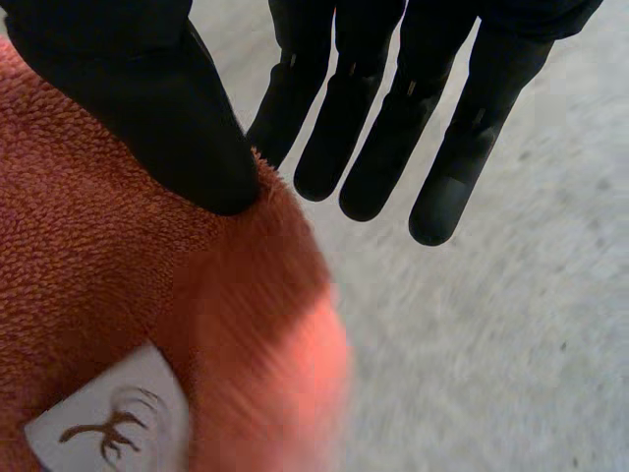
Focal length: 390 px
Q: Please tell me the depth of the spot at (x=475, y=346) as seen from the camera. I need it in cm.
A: Maybe 47.7 cm.
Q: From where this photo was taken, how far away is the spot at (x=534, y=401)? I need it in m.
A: 0.463 m, roughly.
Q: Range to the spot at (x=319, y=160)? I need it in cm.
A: It's 13.3 cm away.
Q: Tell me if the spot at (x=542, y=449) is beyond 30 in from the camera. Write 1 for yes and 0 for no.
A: 0
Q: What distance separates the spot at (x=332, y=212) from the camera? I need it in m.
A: 0.508 m, roughly.
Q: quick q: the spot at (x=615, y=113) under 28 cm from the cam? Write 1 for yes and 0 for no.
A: 0
